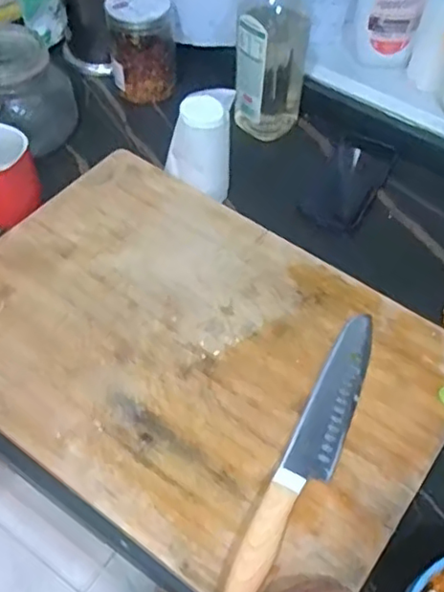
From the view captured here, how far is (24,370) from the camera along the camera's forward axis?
1.918 ft

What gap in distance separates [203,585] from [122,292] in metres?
0.290

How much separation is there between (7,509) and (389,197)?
979mm

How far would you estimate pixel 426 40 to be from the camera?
2.498ft

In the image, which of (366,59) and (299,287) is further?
(366,59)

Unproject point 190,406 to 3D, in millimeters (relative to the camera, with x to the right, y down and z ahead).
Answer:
(-28, 101, 564)

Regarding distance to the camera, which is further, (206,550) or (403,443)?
(403,443)

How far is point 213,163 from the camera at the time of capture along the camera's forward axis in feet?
2.272

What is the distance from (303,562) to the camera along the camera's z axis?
0.489 meters

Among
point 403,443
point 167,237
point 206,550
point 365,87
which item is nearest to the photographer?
point 206,550

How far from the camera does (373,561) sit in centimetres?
49.4

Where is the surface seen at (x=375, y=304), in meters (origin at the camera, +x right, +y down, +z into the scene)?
(0.158, 0.009, 0.636)

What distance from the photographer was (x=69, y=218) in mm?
689

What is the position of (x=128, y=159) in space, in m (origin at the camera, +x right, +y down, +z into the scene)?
(-0.110, -0.162, 0.748)

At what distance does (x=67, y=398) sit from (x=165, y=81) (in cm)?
46.4

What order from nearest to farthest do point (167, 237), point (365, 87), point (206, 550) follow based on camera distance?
point (206, 550), point (167, 237), point (365, 87)

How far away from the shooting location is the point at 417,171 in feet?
2.456

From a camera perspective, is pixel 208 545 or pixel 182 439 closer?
pixel 208 545

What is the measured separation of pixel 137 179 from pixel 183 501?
1.237ft

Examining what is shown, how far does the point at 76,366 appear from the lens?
58.9 centimetres

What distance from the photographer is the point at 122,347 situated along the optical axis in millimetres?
602

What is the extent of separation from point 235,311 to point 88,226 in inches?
7.56

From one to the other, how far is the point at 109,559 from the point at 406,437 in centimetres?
86.4
